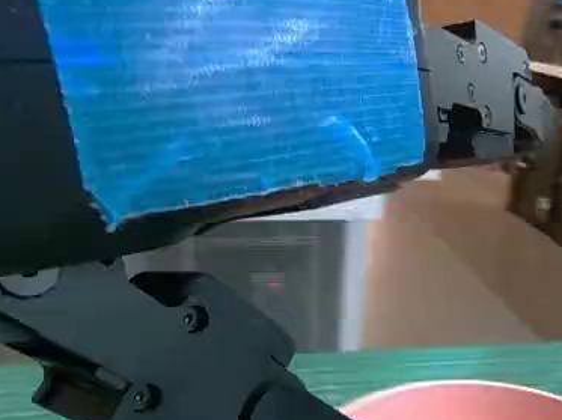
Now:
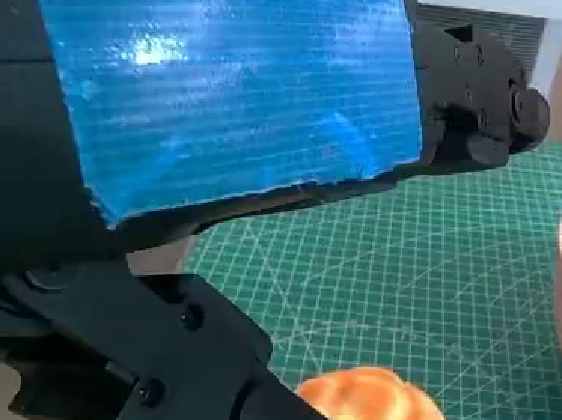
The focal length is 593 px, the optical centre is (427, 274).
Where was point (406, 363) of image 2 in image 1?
out of view
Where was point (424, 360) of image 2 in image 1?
out of view
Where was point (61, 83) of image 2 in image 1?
on the gripper
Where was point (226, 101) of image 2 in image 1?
on the gripper
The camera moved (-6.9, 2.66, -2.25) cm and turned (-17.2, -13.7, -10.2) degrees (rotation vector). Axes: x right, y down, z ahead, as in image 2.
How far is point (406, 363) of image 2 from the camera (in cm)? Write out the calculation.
Same point in image 1: out of view, so can't triangulate
Depth ≈ 33.3 cm
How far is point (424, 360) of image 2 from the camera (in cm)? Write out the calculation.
Same point in image 1: out of view, so can't triangulate
Depth ≈ 33.6 cm
